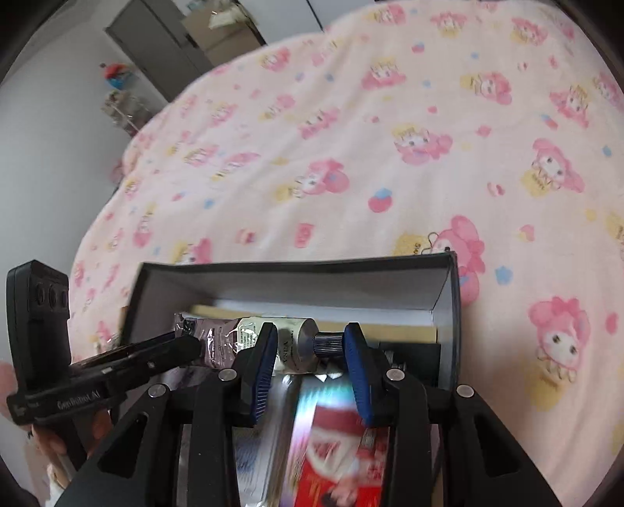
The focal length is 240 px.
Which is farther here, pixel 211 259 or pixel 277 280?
pixel 211 259

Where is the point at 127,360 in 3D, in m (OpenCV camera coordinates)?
(-0.105, 0.054, 0.102)

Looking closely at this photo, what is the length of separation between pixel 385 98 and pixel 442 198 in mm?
237

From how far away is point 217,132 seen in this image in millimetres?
504

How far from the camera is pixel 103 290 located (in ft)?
1.366

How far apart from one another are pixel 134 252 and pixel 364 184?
46.5cm

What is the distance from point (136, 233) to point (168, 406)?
0.509 metres

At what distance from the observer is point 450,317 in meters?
0.110

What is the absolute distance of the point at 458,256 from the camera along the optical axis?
0.619 ft

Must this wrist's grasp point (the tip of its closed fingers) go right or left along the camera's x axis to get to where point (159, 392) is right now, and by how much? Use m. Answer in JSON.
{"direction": "left", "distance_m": 0.052}

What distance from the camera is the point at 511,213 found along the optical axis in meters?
0.176

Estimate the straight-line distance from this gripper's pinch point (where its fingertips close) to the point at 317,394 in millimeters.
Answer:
69

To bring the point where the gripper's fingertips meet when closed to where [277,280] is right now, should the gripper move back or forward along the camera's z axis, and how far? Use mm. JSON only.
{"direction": "forward", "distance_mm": 45}

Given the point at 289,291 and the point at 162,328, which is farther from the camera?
the point at 162,328

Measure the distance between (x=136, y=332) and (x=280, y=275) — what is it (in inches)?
7.55

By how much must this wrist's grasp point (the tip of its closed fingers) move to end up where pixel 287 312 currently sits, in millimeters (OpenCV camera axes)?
(-22, 7, 94)

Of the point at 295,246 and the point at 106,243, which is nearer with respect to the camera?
the point at 295,246

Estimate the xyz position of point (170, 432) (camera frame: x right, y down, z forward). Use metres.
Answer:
(-0.042, 0.050, 0.051)

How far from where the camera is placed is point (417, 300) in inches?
6.35

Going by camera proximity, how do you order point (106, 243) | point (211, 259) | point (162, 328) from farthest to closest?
point (106, 243)
point (211, 259)
point (162, 328)

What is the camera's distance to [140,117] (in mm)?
1591

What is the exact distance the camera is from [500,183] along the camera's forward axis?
0.192 metres

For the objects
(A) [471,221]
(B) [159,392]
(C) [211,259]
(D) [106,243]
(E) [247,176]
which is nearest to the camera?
(B) [159,392]

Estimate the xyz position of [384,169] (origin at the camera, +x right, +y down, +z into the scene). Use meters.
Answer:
(0.093, -0.119, 0.268)

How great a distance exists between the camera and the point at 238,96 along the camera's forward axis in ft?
1.655

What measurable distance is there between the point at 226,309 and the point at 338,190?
0.191 meters

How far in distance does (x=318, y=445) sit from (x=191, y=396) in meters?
0.130
